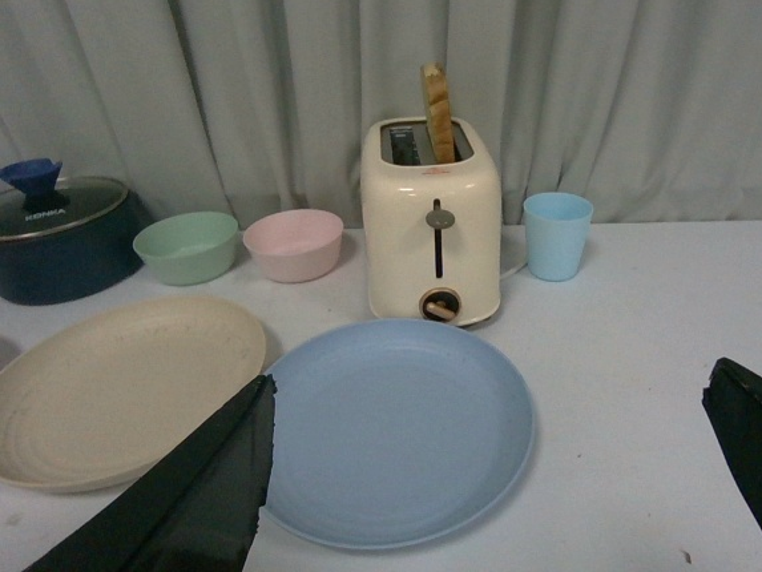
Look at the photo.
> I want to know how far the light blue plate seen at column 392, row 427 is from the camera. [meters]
The camera is separated from the light blue plate seen at column 392, row 427 by 0.419 m.
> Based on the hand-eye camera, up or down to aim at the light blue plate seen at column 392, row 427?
In the wrist camera image, pointing straight at the light blue plate seen at column 392, row 427 requires the gripper to move down.
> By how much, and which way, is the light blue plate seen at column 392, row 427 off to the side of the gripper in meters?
The left/right displacement of the light blue plate seen at column 392, row 427 relative to the tool tip is 0.035 m to the left.
